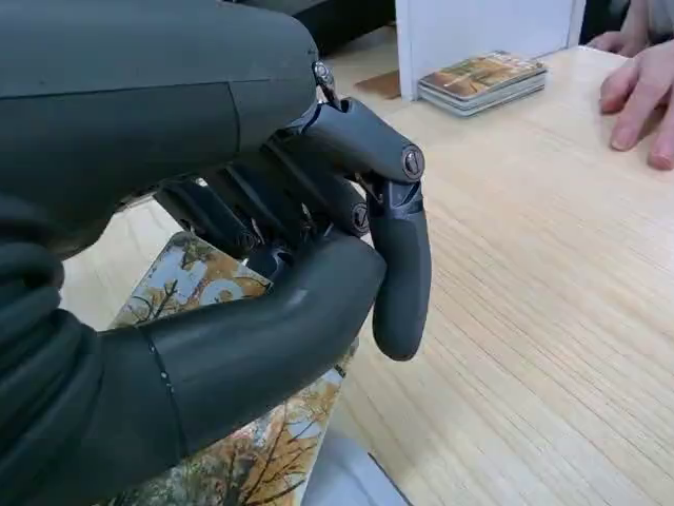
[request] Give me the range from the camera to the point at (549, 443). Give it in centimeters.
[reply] approximately 13.6 cm
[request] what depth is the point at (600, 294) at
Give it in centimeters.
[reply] approximately 18.0 cm
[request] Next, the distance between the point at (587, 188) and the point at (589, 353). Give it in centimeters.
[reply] approximately 12.2 cm
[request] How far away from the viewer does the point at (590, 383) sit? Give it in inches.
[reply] approximately 5.9 in
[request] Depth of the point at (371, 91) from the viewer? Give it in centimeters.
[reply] approximately 38.5 cm
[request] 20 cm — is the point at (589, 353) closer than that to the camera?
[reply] yes
